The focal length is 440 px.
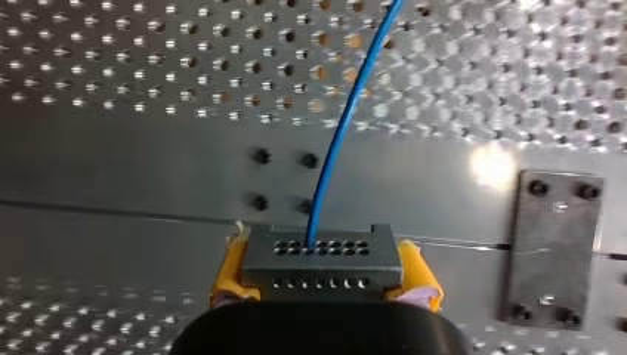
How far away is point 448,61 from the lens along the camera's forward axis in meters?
0.268

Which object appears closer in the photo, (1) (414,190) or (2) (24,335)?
(1) (414,190)

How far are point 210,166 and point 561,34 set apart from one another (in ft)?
0.741

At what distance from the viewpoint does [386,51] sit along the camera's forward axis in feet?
0.883

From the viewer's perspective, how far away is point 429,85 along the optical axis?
0.889 feet

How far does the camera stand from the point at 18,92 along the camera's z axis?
11.15 inches

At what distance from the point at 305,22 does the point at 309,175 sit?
92 mm

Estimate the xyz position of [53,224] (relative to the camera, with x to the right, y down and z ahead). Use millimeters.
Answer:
(-172, 22, 295)

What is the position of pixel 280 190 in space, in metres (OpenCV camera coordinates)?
(-0.023, 0.000, 0.285)

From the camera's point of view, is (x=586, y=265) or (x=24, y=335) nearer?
(x=586, y=265)

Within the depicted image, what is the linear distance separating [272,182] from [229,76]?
2.80 inches

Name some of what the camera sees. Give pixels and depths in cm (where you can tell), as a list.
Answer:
- screwed metal plate (555, 247): 27.8 cm
- blue cable (345, 126)
- grey connector (323, 253)

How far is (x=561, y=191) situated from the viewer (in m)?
0.272

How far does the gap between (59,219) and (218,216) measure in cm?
10.5

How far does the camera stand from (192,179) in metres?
0.286

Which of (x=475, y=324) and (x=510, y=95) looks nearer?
(x=510, y=95)

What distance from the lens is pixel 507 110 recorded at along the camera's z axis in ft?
0.889

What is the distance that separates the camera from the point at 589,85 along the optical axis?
0.874 ft
